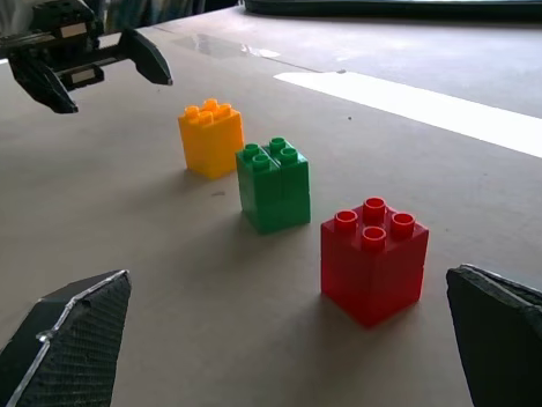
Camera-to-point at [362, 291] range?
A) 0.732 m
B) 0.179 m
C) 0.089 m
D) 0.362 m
B
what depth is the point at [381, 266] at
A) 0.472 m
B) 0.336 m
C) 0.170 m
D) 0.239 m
C
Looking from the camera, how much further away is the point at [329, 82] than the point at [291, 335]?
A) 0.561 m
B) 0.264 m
B
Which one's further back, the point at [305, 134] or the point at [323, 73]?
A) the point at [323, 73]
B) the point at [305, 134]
A
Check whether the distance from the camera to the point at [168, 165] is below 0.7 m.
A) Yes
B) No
A
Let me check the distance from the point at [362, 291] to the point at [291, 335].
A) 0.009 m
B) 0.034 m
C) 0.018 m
B
